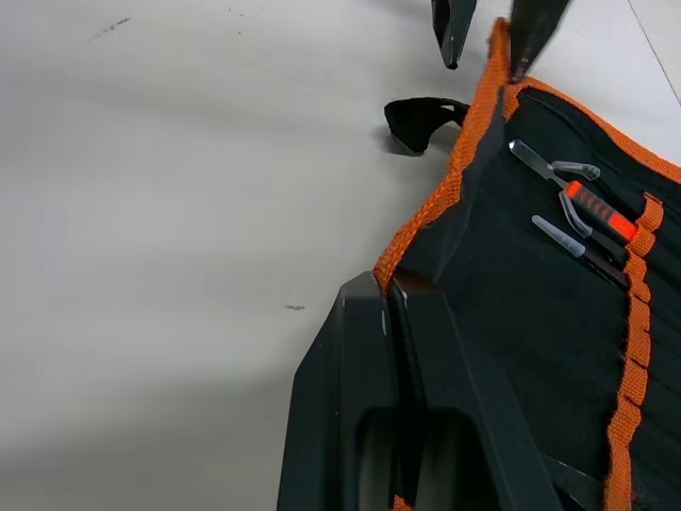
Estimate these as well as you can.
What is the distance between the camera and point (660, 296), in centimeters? 16.4 centimetres
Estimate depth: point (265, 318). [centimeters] 10.2 centimetres
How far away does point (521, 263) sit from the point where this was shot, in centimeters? 14.3 centimetres
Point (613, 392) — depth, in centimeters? 13.2 centimetres
